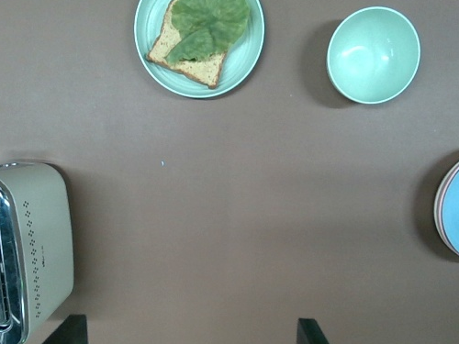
how much further forward from the jaw tips to the toaster seen at 3,213
Measure in centimetres. Tell me briefly. Approximately 27.6 centimeters.
The toaster seen at 3,213 is on the left or the right of the end effector? Tell me briefly. Confirmed: left.
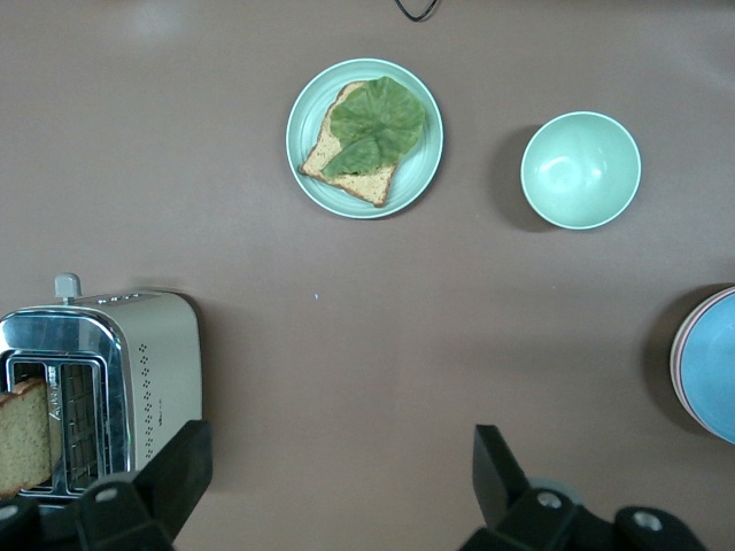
how much further forward from the jaw tips to the toaster seen at 116,356
Measure in centimetres. Tell me briefly. Approximately 27.9 centimeters.
The toaster seen at 116,356 is on the left or the right of the end effector? Tell me briefly. Confirmed: left.
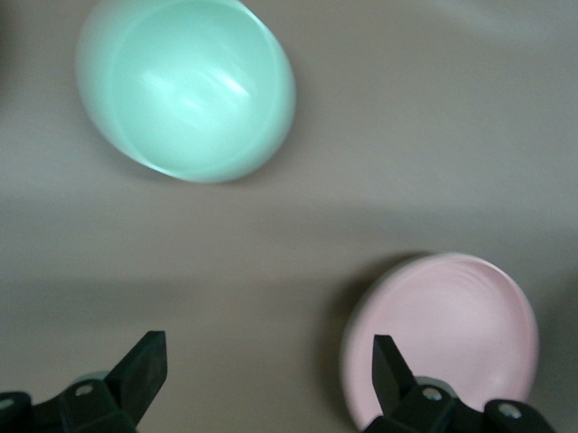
how much further forward from the jaw tips to the green bowl seen at 185,81
Measure in centimetres. Tell me briefly. Approximately 13.4 centimeters.
The pink plate seen at 458,317 is on the left or the right of the end effector? Tell me briefly. Confirmed: right.
